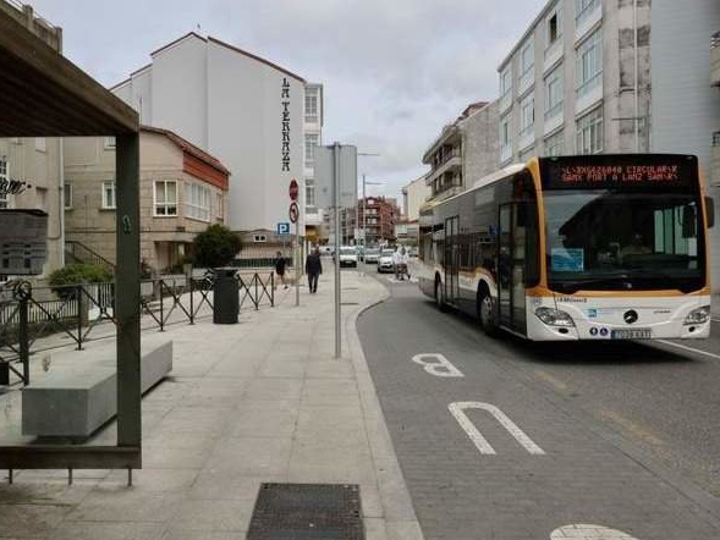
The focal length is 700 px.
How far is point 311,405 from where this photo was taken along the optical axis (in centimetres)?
751

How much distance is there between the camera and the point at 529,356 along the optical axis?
1126 cm

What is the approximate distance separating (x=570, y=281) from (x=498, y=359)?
5.87 ft

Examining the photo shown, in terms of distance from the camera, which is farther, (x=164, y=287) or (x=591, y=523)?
(x=164, y=287)

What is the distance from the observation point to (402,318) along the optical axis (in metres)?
17.7

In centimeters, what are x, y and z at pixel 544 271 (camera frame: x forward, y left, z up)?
(994, -259, -2)

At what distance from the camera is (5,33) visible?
3.34 meters

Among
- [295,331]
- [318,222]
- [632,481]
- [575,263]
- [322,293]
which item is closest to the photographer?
[632,481]

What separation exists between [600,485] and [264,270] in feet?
123

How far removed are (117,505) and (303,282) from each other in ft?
104

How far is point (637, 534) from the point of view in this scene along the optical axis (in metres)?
4.22

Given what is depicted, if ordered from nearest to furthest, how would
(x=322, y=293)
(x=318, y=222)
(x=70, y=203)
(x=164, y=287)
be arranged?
(x=164, y=287) < (x=322, y=293) < (x=70, y=203) < (x=318, y=222)

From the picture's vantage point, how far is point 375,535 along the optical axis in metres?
4.08

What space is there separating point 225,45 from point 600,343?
146ft

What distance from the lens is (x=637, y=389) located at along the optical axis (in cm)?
868

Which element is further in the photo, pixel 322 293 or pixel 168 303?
pixel 322 293

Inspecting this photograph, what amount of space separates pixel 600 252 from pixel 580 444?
173 inches

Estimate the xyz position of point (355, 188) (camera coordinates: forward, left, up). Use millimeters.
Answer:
(10697, 84, 1252)

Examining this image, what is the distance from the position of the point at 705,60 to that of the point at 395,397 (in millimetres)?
24186

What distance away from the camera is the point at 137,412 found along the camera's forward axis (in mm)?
4831

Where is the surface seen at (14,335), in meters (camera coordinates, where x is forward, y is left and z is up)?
(9.21, 4.65, -0.88)

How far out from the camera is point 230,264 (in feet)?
121

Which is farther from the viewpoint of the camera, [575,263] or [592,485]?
[575,263]
